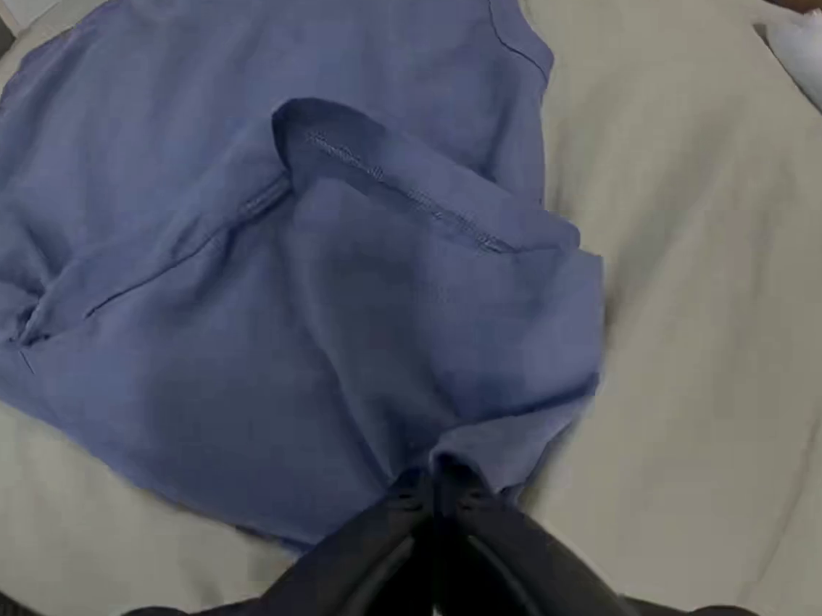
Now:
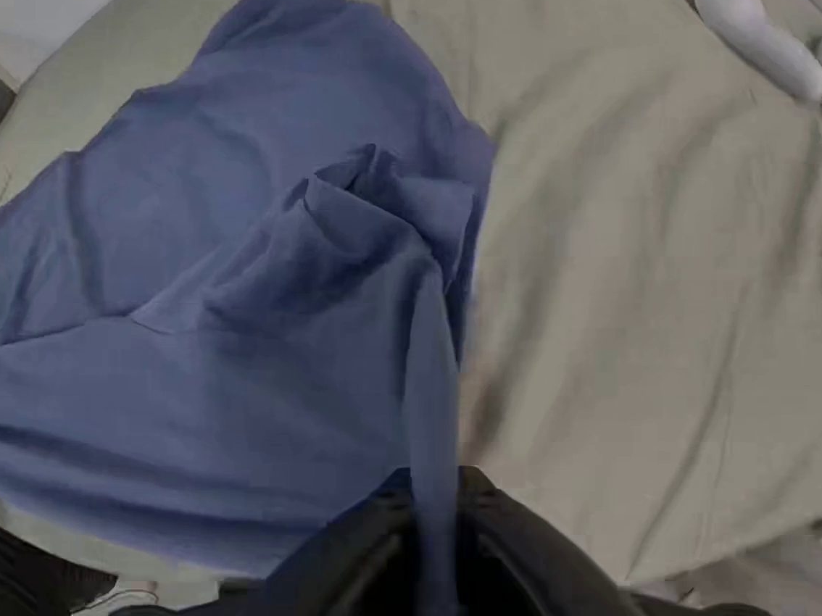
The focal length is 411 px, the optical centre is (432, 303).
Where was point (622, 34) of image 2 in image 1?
[698, 51]
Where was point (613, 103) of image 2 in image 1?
[698, 127]
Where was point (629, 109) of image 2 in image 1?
[715, 137]
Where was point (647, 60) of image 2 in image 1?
[727, 85]
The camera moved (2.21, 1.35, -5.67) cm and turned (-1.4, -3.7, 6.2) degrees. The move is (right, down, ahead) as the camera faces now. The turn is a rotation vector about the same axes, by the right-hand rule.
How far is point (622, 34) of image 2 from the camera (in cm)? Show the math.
Same point in image 1: (698, 51)
Lens distortion: too large to triangulate
Depth by eye ≈ 22.6 cm
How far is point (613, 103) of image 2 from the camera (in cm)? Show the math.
Same point in image 1: (698, 127)
Lens distortion: too large to triangulate
Depth by eye ≈ 20.4 cm
